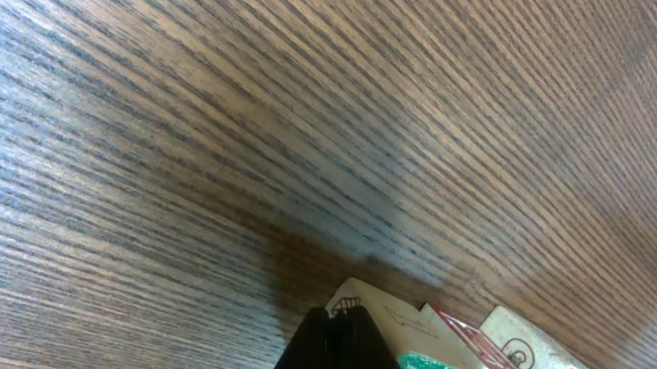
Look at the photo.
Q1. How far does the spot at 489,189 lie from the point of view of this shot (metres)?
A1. 0.13

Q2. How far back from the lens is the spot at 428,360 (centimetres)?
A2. 10

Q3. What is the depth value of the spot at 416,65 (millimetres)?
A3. 104

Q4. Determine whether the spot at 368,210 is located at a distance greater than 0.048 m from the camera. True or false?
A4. True.

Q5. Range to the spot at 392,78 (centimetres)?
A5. 10

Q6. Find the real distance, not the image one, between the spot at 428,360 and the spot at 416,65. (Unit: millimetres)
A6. 69

